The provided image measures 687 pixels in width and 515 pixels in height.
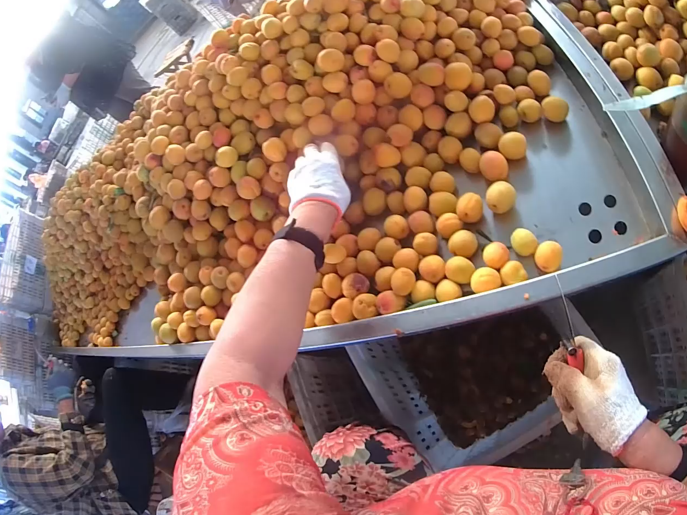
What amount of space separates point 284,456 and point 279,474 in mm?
18

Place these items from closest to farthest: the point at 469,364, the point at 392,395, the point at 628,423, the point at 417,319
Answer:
the point at 628,423 < the point at 417,319 < the point at 392,395 < the point at 469,364

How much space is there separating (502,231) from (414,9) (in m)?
0.38

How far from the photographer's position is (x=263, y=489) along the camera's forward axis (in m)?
0.15

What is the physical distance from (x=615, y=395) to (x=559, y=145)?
0.36 meters

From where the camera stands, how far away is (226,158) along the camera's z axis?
0.55 m

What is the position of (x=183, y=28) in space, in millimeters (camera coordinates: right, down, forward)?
(-2256, -2980, 3352)

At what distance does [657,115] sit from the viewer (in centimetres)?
30.0

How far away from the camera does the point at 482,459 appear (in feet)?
1.50

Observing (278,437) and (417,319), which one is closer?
(278,437)

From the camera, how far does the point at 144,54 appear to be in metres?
3.81

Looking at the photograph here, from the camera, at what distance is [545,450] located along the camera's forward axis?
1.870 ft

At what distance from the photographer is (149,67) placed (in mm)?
3417

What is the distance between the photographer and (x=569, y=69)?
1.228 feet

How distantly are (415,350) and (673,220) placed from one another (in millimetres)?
612

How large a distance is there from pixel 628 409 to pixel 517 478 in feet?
0.39

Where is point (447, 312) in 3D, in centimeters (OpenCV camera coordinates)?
(11.5, 6.3, 35.8)

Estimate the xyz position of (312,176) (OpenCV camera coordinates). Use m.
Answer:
(-0.043, -0.107, 0.437)

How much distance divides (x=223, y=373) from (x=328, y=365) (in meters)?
0.57

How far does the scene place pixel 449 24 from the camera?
433 millimetres

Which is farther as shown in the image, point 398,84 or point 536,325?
point 536,325

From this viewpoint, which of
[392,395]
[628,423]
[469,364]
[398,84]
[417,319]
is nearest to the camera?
[628,423]
